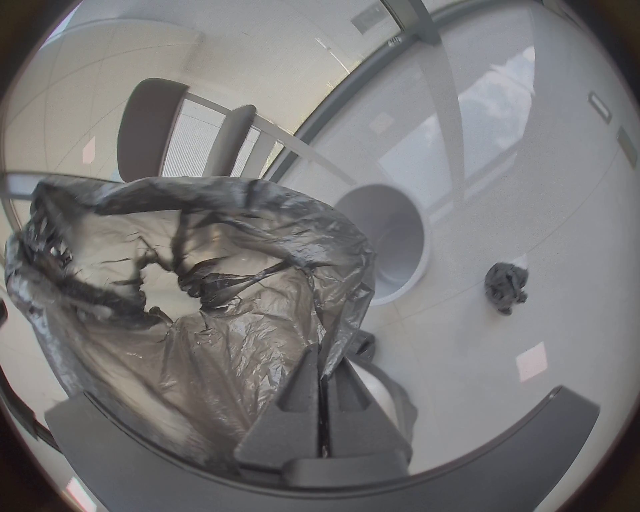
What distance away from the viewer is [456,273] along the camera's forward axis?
37.0 cm

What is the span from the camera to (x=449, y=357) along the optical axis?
1.149ft

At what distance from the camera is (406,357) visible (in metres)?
0.431

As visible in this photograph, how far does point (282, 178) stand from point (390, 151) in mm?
634

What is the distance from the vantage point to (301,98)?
0.640 metres

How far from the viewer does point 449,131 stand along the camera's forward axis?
36.8 cm

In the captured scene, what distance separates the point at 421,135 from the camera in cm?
43.2

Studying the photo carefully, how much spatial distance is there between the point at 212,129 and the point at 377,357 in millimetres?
1146

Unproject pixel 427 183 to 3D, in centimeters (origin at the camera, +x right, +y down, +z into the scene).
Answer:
(31.5, -21.1, 42.8)

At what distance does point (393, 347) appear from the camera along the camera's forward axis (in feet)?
1.522

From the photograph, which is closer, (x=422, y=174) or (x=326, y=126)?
(x=422, y=174)

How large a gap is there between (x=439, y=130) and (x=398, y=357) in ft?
2.323

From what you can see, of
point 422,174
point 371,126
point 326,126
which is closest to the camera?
point 422,174

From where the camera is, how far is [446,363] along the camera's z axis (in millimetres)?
353

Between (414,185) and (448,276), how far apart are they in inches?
11.01

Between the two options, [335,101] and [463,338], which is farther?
[335,101]

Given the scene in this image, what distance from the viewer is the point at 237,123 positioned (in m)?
0.260

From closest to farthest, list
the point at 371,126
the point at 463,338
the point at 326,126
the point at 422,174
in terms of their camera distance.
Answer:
the point at 463,338 → the point at 422,174 → the point at 371,126 → the point at 326,126

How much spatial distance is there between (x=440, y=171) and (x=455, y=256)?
0.244 metres

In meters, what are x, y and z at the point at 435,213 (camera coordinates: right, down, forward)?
(0.320, -0.118, 0.414)

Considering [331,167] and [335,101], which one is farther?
[335,101]

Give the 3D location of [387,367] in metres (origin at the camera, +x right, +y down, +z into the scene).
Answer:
(0.214, 0.353, 0.466)

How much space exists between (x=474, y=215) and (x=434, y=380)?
1.510ft
